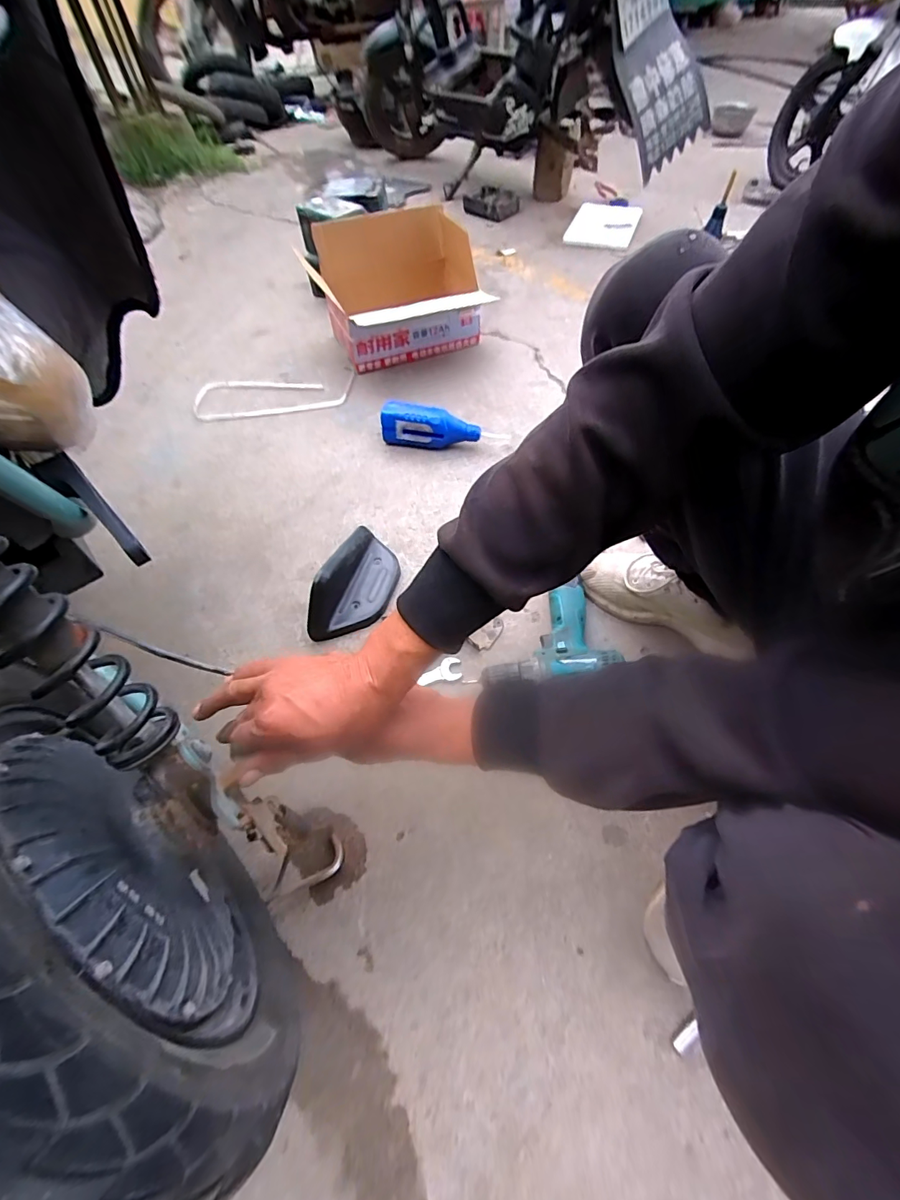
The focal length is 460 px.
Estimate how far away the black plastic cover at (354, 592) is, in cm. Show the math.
Edges: (391, 550), (310, 639)
Actual span ≈ 18.1 cm
Span in the image = √((391 - 310)² + (639 - 550)²) = 120 px
Depth = focal length × actual span / span in the image = 460 × 18.1 / 120 = 69.4 cm
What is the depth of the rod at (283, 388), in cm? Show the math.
Edges: (193, 403), (351, 393)
Actual span ≈ 35.1 cm
Span in the image = √((351 - 193)² + (403 - 393)²) = 158 px
Depth = focal length × actual span / span in the image = 460 × 35.1 / 158 = 102.2 cm
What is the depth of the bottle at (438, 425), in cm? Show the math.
Edges: (380, 421), (483, 433)
Actual span ≈ 20.1 cm
Span in the image = √((483 - 380)² + (433 - 421)²) = 104 px
Depth = focal length × actual span / span in the image = 460 × 20.1 / 104 = 88.9 cm
